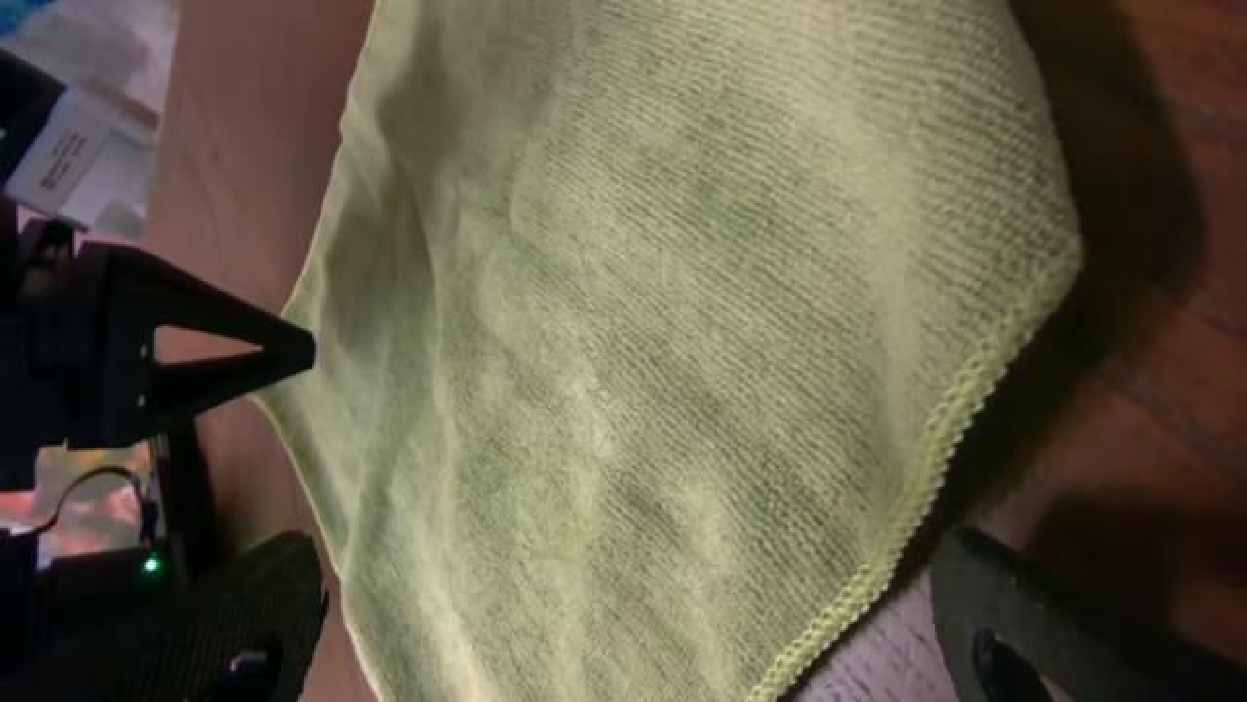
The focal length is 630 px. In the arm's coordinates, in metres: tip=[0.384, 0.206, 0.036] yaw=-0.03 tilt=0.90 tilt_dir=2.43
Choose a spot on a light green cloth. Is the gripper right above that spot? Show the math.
Light green cloth: at (694, 256)
Going straight down, the gripper lands at: (781, 535)
Offset right in the picture ~ -0.022 m
Offset up in the picture ~ 0.061 m
Picture right, in the arm's axes = (cos(yaw), sin(yaw)) = (cos(-0.03), sin(-0.03)) = (1.000, -0.030)
Picture up, in the arm's axes = (-sin(yaw), cos(yaw)) = (0.030, 1.000)
Move = offset right * picture right + offset up * picture up = -0.022 * (1.000, -0.030) + 0.061 * (0.030, 1.000) = (-0.020, 0.062) m
New position = tip + move = (0.384, 0.206) + (-0.020, 0.062) = (0.364, 0.268) m
Length of the move = sqrt((-0.020)**2 + 0.062**2) = 0.065 m
Lined up (within 0.02 m)? 0.065 >= 0.02, so no
